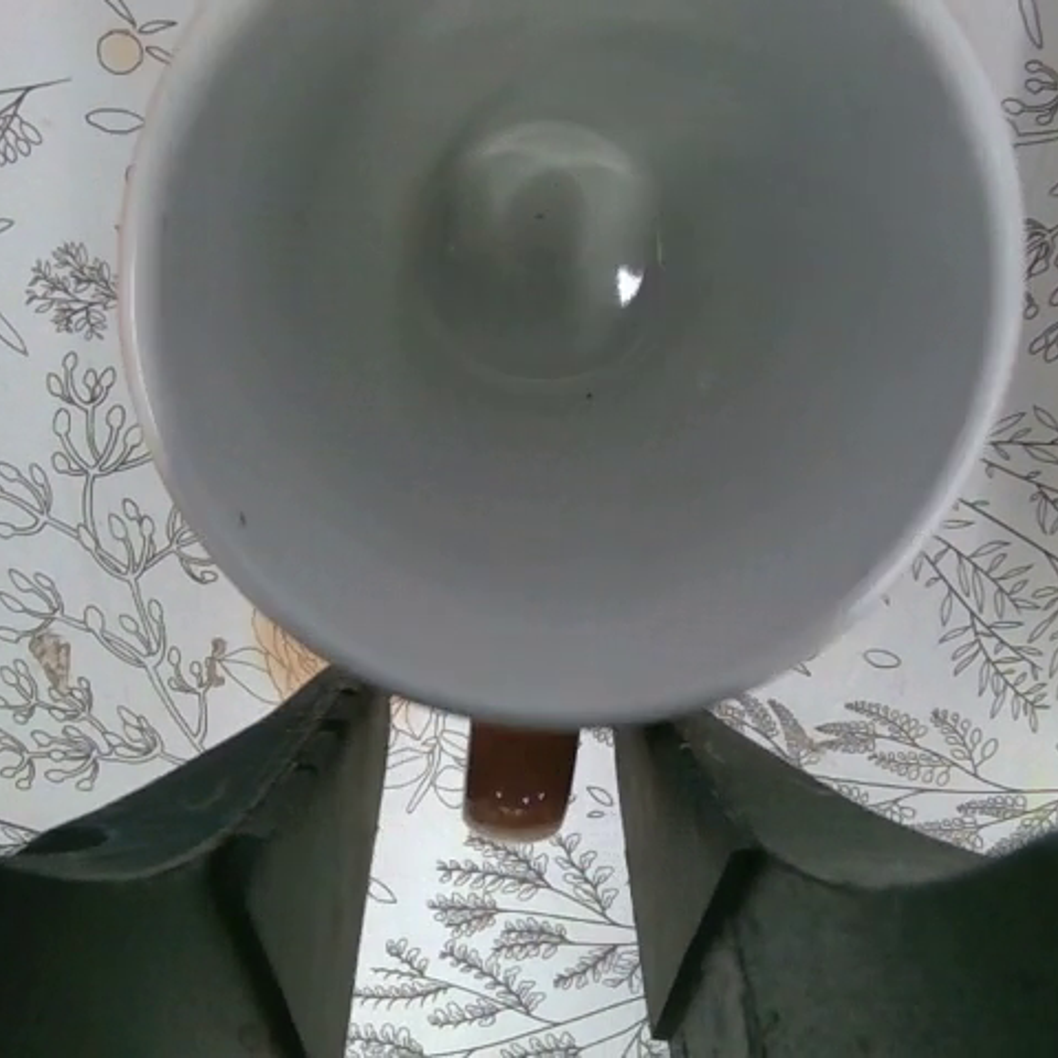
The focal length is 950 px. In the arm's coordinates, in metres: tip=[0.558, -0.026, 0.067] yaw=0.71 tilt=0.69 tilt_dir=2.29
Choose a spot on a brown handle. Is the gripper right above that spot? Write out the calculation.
Brown handle: pixel (521, 790)
Going straight down, the gripper lands at: (502, 586)
Error right in the picture ≈ 0.004 m
Error up in the picture ≈ -0.011 m
Picture right, in the arm's axes = (cos(yaw), sin(yaw)) = (cos(0.71), sin(0.71)) = (0.758, 0.652)
Picture up, in the arm's axes = (-sin(yaw), cos(yaw)) = (-0.652, 0.758)
Move = error right × picture right + error up × picture up = 0.004 × (0.758, 0.652) + (-0.011) × (-0.652, 0.758) = (0.010, -0.006) m
Target = tip + move = (0.558, -0.026) + (0.010, -0.006) = (0.568, -0.032) m
Length of the move = √(0.010² + (-0.006)²) = 0.012 m
Lined up (within 0.02 m)? 0.012 < 0.02, so yes
